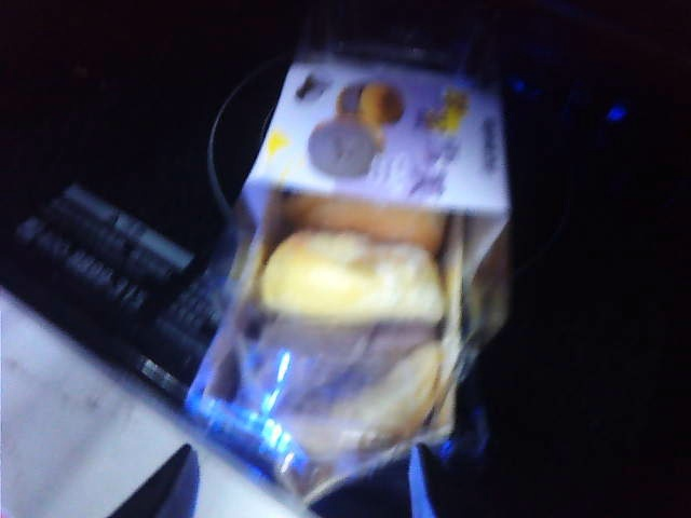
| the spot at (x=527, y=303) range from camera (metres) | 0.188 |
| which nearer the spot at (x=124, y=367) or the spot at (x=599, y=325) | spot at (x=124, y=367) |
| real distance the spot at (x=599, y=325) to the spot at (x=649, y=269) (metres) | 0.038 |
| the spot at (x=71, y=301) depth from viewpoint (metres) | 0.171 |
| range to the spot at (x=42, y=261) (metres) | 0.179 |
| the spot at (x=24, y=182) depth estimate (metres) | 0.197 |
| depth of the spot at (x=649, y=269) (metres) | 0.201 |
